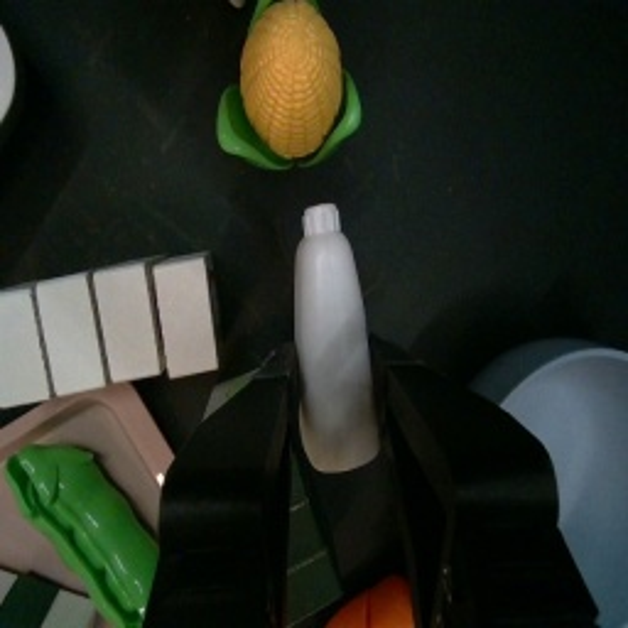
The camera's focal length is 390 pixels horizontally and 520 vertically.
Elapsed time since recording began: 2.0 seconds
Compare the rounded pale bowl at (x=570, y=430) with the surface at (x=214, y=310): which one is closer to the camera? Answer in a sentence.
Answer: Of the rounded pale bowl at (x=570, y=430) and the surface at (x=214, y=310), the one in front from the camera's view is the surface at (x=214, y=310).
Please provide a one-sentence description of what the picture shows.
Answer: A black gripper is positioned around a white bottle-like object on a dark surface, surrounded by a toy ear of corn, a green pod-like object on a pinkish tray, a row of pale panels and a pale blue bowl.
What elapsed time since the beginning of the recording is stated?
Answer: The stated elapsed time is 2.0 seconds.
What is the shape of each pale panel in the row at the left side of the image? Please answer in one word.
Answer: Rectangular
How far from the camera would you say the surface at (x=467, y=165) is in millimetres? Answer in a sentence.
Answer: In this image, the depth of the surface at (x=467, y=165) is roughly 209 millimeters.
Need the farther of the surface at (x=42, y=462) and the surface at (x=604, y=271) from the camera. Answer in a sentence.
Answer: In terms of distance to the camera, between the surface at (x=42, y=462) and the surface at (x=604, y=271) the larger belongs to the surface at (x=604, y=271).
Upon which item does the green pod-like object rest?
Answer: The pinkish tray
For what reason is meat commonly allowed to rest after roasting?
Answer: Meat is commonly rested so that it retains more of its juices when it is carved.
